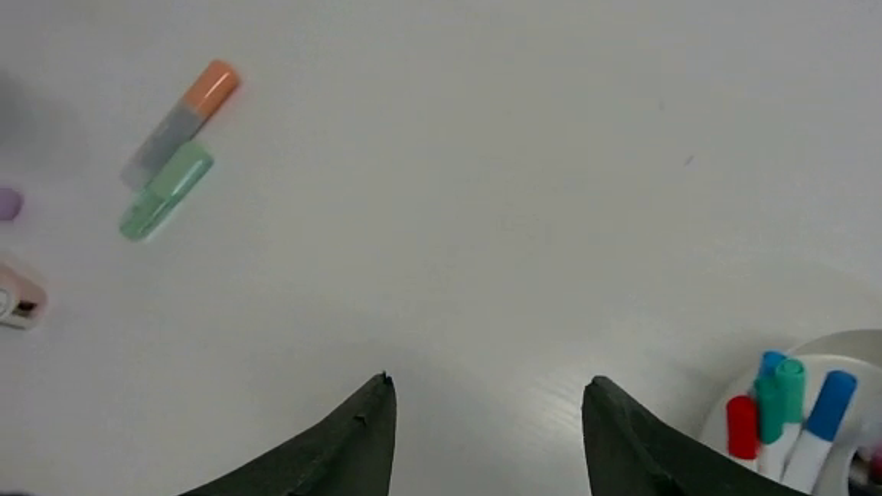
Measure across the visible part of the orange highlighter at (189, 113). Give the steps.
Physical size ~ 12.0 cm
Edge pixels: (128, 185), (231, 66)
Apparent size = sqrt((231 - 128)**2 + (185 - 66)**2) = 157 px
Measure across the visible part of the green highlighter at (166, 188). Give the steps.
Physical size ~ 8.7 cm
Edge pixels: (124, 236), (203, 148)
Apparent size = sqrt((203 - 124)**2 + (236 - 148)**2) = 118 px
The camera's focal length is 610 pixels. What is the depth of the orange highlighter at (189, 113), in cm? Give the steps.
Depth = focal length * physical size / apparent size = 610 * 12.0 / 157 = 46.6 cm
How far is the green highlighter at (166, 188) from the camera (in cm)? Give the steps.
Depth = focal length * physical size / apparent size = 610 * 8.7 / 118 = 45.0 cm
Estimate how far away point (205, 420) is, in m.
0.41
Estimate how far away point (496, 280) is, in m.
0.41
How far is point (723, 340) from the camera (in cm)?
38.2
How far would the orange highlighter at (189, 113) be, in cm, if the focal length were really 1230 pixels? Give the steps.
Depth = focal length * physical size / apparent size = 1230 * 12.0 / 157 = 94.0 cm
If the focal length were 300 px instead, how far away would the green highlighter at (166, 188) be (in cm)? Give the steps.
Depth = focal length * physical size / apparent size = 300 * 8.7 / 118 = 22.1 cm
